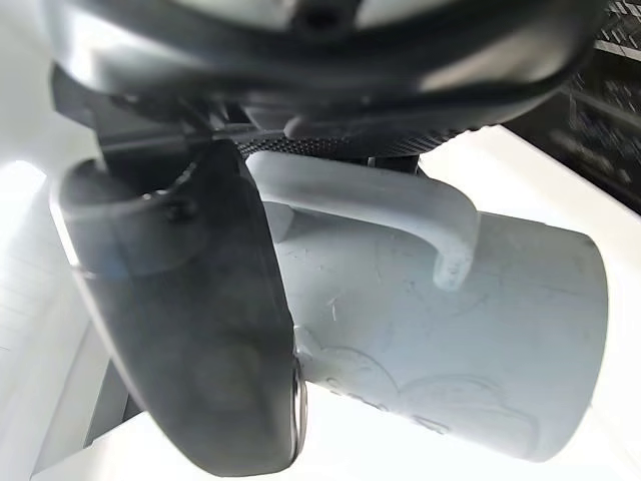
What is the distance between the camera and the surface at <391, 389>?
about 7.7cm
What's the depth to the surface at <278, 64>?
about 4.3cm
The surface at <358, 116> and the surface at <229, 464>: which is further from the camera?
the surface at <229, 464>
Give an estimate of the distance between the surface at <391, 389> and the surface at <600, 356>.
about 5.0cm
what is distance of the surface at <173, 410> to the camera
about 6.1cm
